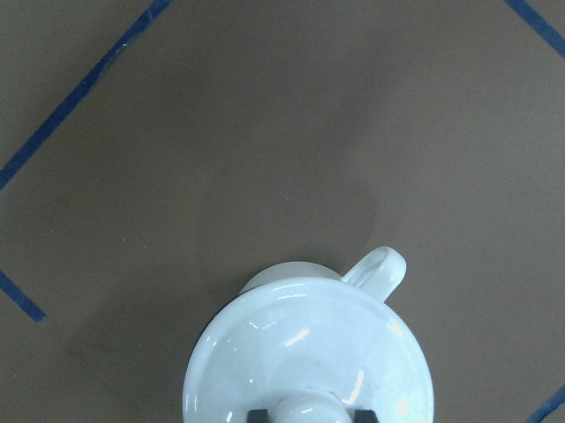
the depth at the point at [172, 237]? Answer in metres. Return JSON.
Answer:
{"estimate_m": 0.293}
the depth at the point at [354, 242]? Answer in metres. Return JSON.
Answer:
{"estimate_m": 0.288}
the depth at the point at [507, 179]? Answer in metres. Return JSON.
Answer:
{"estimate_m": 0.283}
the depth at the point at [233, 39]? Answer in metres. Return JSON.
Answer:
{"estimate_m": 0.286}
